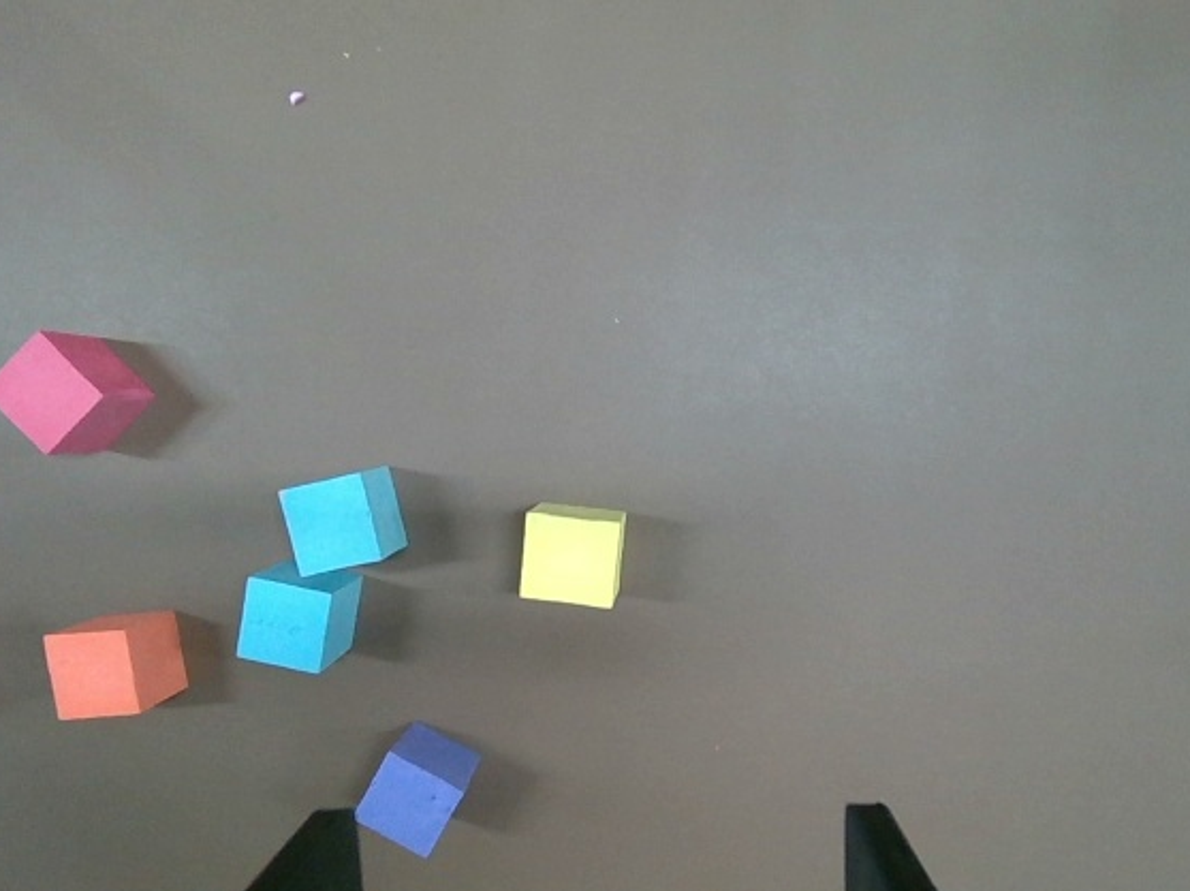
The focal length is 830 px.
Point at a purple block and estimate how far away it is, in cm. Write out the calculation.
Position in the image: (409, 802)
Opposite edges: (381, 767), (454, 808)
Size in the image = √((454 - 381)² + (808 - 767)²) = 84 px
Actual size ≈ 5.8 cm
Distance from the camera = focal length · actual size / size in the image = 830 · 5.8 / 84 = 57.3 cm
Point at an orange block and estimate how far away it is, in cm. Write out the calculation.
Position in the image: (114, 663)
Opposite edges: (108, 618), (125, 715)
Size in the image = √((125 - 108)² + (715 - 618)²) = 98 px
Actual size ≈ 6.9 cm
Distance from the camera = focal length · actual size / size in the image = 830 · 6.9 / 98 = 58.4 cm
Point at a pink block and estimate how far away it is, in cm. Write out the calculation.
Position in the image: (67, 389)
Opposite edges: (27, 434), (112, 350)
Size in the image = √((112 - 27)² + (434 - 350)²) = 120 px
Actual size ≈ 8.1 cm
Distance from the camera = focal length · actual size / size in the image = 830 · 8.1 / 120 = 56.0 cm
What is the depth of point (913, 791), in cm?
63.3
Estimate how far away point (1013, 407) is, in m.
0.590
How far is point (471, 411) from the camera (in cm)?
60.1
